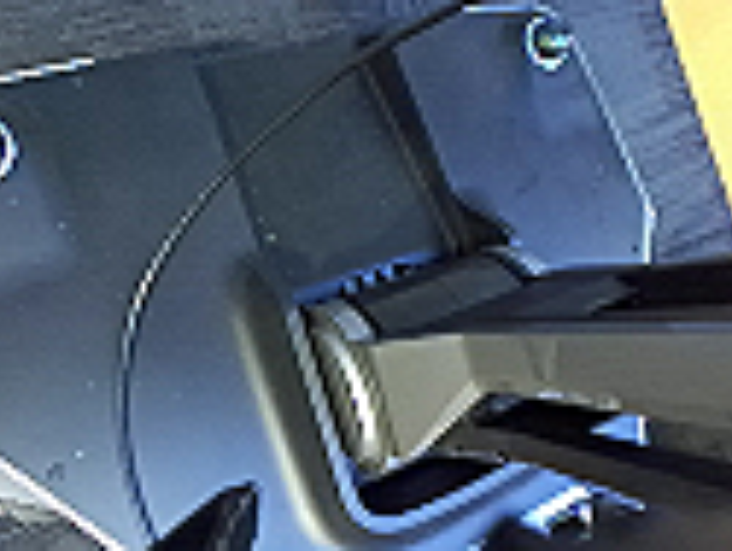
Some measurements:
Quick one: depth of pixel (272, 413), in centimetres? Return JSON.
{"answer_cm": 37.7}
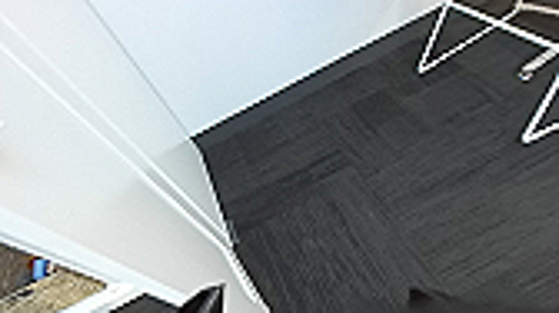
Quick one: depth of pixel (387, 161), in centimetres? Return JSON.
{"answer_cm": 110.7}
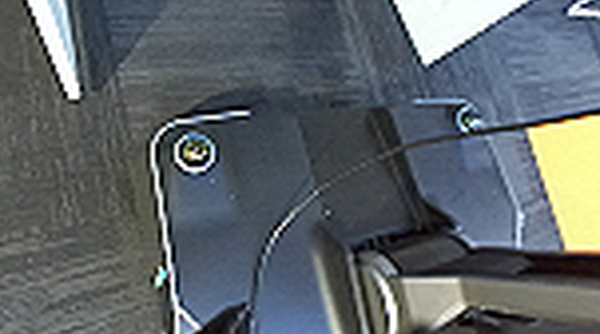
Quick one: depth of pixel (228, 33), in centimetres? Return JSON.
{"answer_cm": 86.0}
